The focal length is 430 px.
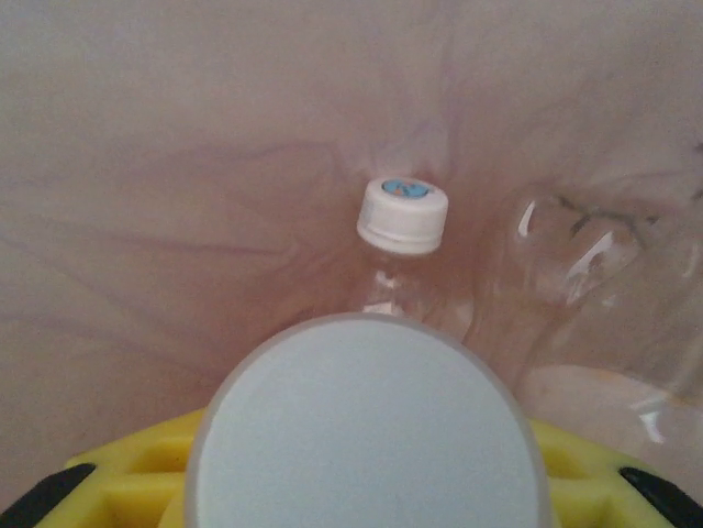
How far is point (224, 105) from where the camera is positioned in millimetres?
98

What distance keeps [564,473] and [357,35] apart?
3.90 inches

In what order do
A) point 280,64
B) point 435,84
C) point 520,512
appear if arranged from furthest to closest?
point 435,84
point 280,64
point 520,512

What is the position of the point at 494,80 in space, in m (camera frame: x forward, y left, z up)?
(0.120, -0.041, 0.051)

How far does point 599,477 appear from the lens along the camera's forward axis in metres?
0.060

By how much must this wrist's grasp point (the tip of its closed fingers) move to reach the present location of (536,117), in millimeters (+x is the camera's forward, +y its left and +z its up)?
(33, -54, 77)

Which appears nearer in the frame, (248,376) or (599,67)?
(248,376)

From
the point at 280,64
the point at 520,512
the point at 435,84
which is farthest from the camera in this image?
the point at 435,84

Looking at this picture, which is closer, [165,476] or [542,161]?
[165,476]

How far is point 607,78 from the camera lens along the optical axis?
11.5 cm

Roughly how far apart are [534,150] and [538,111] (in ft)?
0.041

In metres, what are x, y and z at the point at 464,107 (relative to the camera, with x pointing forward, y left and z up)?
(0.125, -0.033, 0.046)

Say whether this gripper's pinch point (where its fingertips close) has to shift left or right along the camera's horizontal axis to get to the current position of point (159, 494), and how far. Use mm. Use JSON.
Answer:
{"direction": "left", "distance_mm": 27}

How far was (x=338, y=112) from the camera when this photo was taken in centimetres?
11.4

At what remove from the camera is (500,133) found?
132mm

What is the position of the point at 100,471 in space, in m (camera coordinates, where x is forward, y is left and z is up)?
(0.062, 0.036, -0.030)

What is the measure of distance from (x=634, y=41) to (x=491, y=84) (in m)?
0.034

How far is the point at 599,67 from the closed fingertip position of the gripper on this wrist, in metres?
0.109

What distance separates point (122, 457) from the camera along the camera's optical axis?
66 millimetres

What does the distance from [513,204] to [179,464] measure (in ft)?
0.396

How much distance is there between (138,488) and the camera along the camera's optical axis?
2.31 inches

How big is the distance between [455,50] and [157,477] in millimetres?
115

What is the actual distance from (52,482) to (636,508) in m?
0.078

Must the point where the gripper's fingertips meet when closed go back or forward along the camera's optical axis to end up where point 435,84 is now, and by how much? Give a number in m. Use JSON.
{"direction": "forward", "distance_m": 0.025}

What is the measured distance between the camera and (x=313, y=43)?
0.325 ft

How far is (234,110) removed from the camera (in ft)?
0.327

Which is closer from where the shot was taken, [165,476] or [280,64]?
[165,476]
